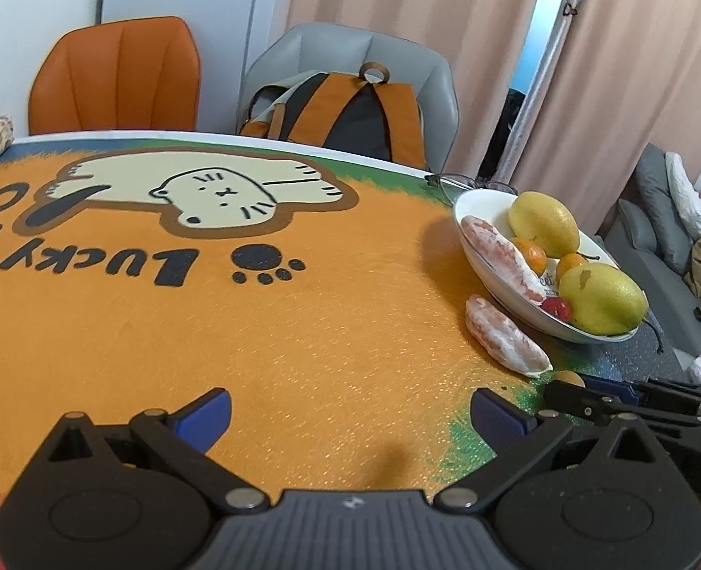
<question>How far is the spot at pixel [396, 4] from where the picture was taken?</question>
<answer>42.5 in</answer>
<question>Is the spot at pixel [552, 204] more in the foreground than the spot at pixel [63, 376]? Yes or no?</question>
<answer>no</answer>
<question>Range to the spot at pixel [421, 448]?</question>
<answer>6.9 in</answer>
